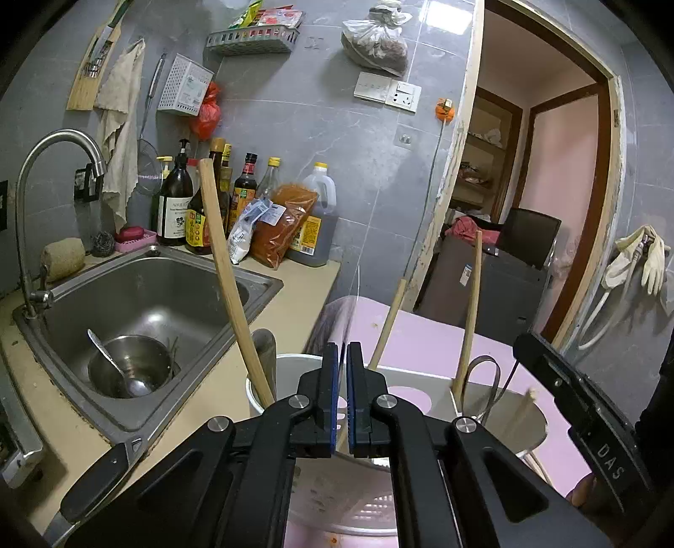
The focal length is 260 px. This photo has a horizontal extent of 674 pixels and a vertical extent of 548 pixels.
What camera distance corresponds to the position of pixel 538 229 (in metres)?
1.068

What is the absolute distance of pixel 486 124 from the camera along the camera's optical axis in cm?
153.1

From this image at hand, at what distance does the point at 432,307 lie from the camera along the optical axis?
142.6cm

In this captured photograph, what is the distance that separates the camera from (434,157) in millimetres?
592

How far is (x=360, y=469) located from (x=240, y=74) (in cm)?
90.1

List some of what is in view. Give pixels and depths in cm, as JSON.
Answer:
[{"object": "steel bowl", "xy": [131, 371], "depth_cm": 33.4}, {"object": "sink", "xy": [139, 295], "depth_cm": 44.3}, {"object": "white utensil holder", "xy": [291, 367], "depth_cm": 14.5}]

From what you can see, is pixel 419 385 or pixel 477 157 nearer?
pixel 419 385

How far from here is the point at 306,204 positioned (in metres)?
0.568

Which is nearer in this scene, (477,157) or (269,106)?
(269,106)

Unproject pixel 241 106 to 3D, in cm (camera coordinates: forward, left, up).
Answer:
(58.7, 28.4, 52.3)

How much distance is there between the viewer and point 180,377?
22.3 centimetres

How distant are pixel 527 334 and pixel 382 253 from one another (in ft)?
1.947

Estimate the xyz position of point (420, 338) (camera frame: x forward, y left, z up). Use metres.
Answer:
(0.426, -0.142, -0.093)

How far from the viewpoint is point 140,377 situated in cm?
34.0

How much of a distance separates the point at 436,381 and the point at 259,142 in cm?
71.9

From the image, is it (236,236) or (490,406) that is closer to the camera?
(490,406)

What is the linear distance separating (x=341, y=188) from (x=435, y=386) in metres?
0.592

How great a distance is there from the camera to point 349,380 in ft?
0.306
